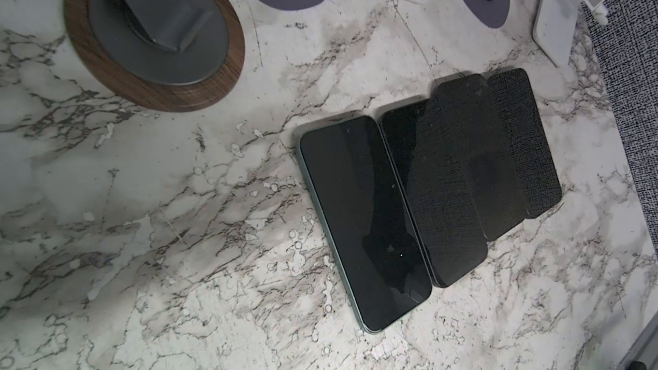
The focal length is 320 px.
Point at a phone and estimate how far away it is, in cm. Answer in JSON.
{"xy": [345, 164], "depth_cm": 24.0}
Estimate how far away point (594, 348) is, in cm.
37.5
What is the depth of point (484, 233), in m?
0.302
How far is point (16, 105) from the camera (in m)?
0.164
